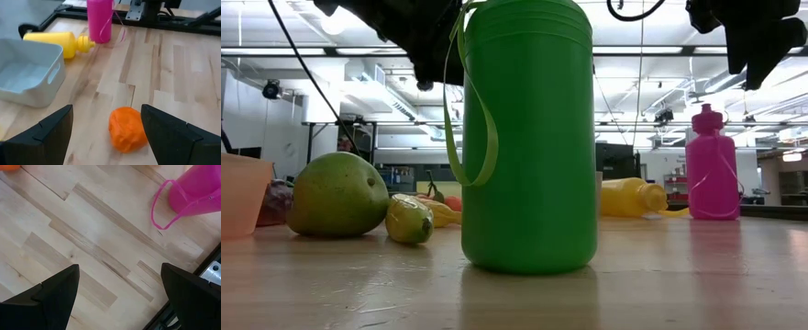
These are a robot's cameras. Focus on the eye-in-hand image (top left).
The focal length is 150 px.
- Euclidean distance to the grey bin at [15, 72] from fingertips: 0.372 m
